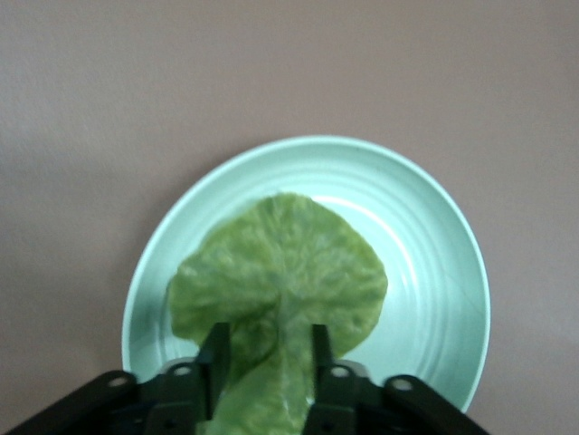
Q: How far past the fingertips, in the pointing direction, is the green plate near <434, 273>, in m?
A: Around 0.050 m forward.
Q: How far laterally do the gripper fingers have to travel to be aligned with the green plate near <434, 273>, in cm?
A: It's 9.6 cm right.
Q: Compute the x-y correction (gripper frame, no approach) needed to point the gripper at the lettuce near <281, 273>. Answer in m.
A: Move 0.005 m right and 0.034 m up.
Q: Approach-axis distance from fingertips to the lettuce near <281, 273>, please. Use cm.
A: About 2.1 cm along the axis.
